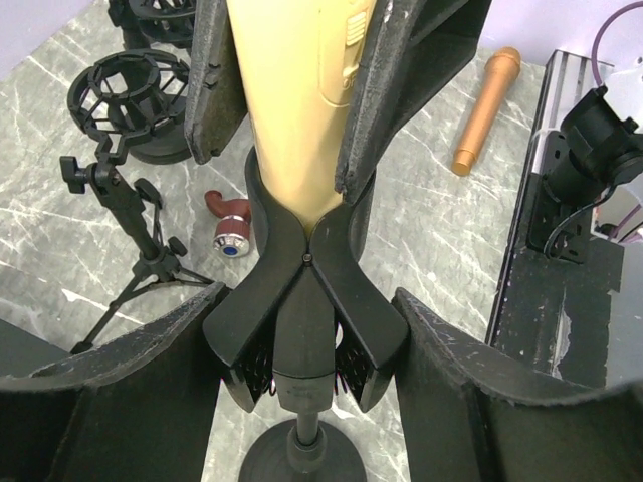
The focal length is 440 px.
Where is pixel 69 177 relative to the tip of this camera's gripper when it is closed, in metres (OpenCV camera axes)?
(-0.166, -0.061, 0.144)

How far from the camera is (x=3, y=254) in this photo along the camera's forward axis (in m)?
0.471

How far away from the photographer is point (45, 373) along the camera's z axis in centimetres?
7.6

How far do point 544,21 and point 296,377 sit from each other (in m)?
0.753

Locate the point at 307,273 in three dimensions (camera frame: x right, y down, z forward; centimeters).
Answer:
(-0.4, 1.0, 12.7)

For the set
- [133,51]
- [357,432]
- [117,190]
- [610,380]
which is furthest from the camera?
[610,380]

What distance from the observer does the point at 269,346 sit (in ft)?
0.409

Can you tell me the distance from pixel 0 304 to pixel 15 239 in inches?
3.03

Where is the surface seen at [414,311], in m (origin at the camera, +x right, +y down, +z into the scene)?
(0.025, 0.019, 0.116)

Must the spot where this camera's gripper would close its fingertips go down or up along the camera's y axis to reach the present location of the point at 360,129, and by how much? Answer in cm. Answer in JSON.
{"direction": "up", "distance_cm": 4.3}

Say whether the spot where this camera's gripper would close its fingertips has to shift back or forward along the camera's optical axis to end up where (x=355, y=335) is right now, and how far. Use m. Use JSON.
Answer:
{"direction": "back", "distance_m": 0.034}

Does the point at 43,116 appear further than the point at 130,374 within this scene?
Yes

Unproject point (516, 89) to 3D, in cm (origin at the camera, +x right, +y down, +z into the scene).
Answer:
(29.3, -22.7, 64.3)

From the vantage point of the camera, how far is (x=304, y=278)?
0.126m

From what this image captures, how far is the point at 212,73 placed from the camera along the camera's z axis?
10.1 centimetres

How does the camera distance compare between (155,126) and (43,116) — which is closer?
(155,126)

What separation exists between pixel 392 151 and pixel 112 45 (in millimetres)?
442

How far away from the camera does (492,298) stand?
47.6 cm

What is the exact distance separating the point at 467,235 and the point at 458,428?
0.469m

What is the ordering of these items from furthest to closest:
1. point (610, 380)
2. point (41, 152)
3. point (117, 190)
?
point (41, 152), point (610, 380), point (117, 190)

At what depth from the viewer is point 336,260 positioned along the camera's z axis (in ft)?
0.415

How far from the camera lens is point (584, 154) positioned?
0.448 metres

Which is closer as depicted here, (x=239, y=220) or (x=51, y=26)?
(x=239, y=220)

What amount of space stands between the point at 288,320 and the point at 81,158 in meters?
0.524

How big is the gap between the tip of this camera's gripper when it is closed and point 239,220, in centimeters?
33.7

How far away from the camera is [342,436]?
391mm

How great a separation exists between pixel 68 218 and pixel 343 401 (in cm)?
36.7
